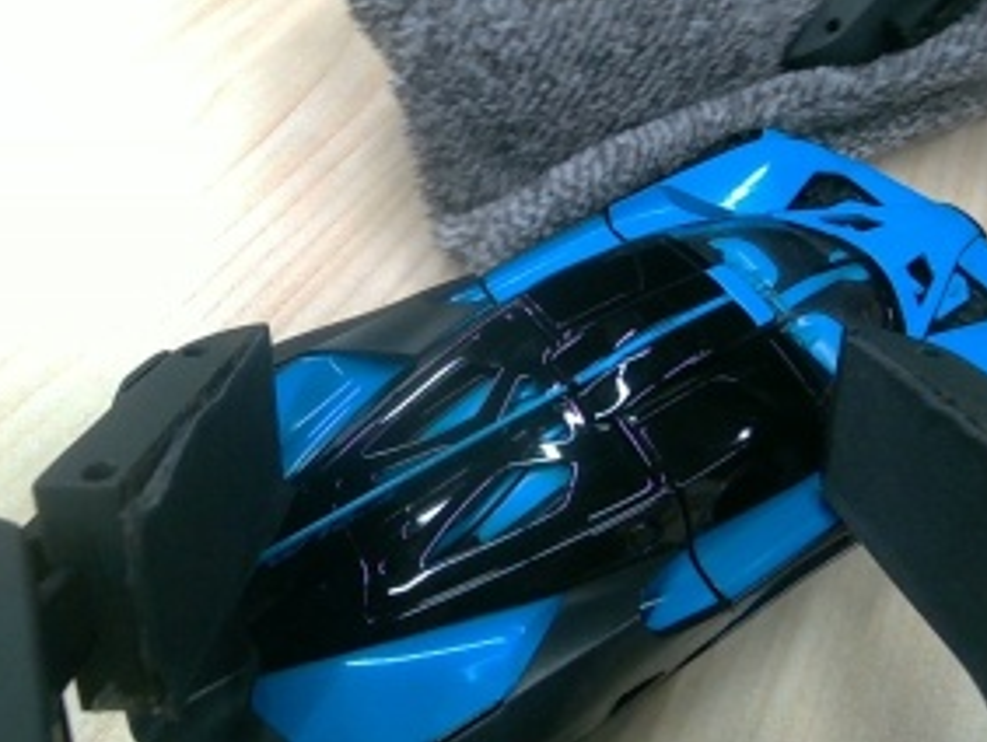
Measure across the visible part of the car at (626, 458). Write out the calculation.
Physical span ≈ 6.2 cm
Endpoints: (535, 248), (708, 646)
Span in the image = √((708 − 535)² + (646 − 248)²) = 434 px
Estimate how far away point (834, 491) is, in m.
0.097
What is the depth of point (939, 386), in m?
0.072
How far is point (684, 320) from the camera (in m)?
0.100
